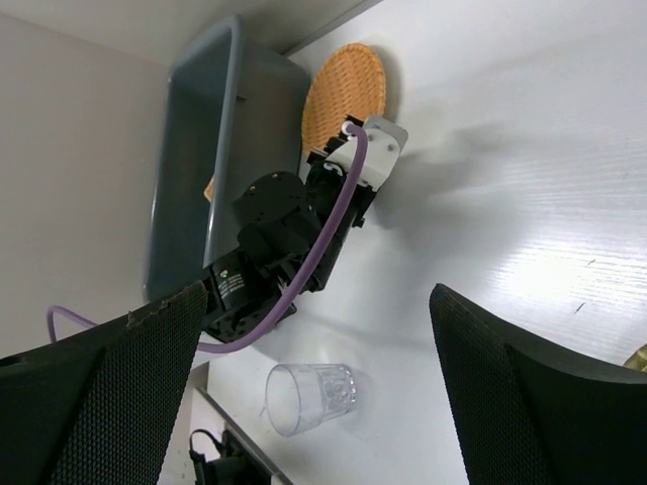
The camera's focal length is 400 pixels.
Prompt: Is the spot at column 424, row 326 farther from the camera than the spot at column 172, row 262, or is it the other way around?
Response: The spot at column 172, row 262

Prompt: how about the spot at column 367, row 80, is it farther than 10 inches from the camera
(Y/N)
Response: Y

Prompt: I want to know how far the spot at column 101, row 19 is from the camera. [inches]
Response: 28 inches

Prompt: What's the z-distance of the spot at column 94, row 391 from the camera, in inches?
Response: 3 inches

